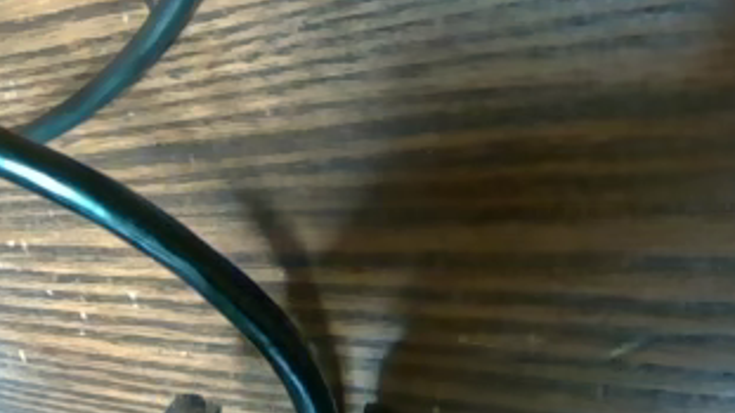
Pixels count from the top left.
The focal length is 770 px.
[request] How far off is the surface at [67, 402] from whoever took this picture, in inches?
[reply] Its depth is about 5.2 in.
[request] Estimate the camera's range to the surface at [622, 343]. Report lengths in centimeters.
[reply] About 8.1 cm.
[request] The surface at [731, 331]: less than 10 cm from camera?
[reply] Yes.
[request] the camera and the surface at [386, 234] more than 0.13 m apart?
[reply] No.
